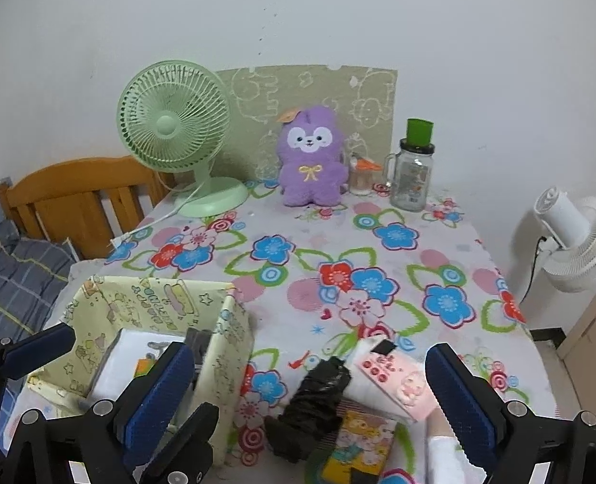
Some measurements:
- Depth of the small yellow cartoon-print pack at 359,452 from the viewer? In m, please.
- Looks like 0.20 m.
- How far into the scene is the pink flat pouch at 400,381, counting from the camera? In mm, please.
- It's about 250 mm away.
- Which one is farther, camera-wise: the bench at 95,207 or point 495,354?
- The bench at 95,207 is deeper.
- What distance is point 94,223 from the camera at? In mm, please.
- Looks like 824 mm.
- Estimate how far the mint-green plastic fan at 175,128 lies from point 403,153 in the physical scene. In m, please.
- Roughly 0.43 m.
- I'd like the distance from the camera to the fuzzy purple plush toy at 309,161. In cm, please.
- Somewhere near 57 cm.
